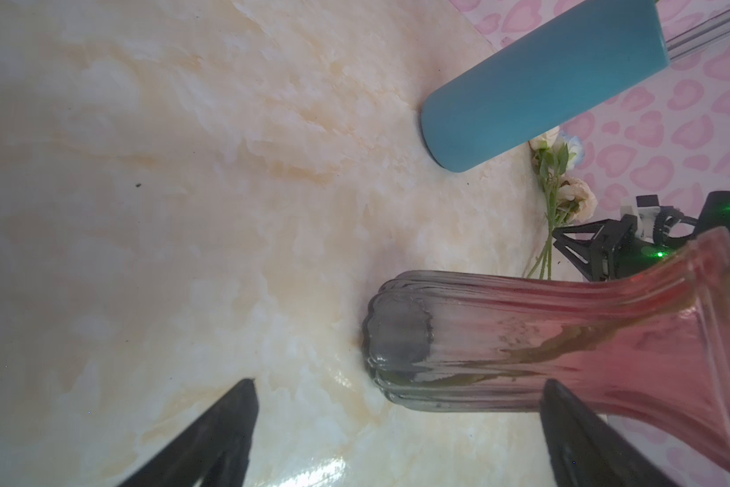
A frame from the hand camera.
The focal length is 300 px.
The fingertips would come level with the smooth blue vase at 600,48 after a forward move of 202 mm.
Relative to the jaws, the side-to-side position of the smooth blue vase at 600,48 is 163 mm to the right.
